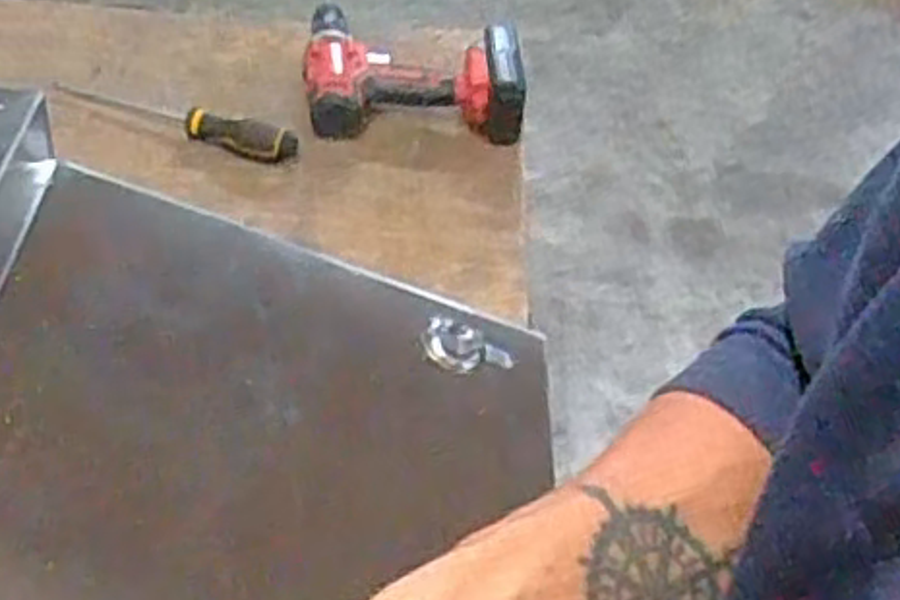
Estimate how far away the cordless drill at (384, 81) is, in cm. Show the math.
Endpoints: (301, 68), (525, 97)
Actual size ≈ 21.9 cm
Size in pixels = √((525 − 301)² + (97 − 68)²) = 226 px
Focal length ≈ 1090 px
Depth = focal length × actual size / size in pixels = 1090 × 21.9 / 226 = 105.6 cm
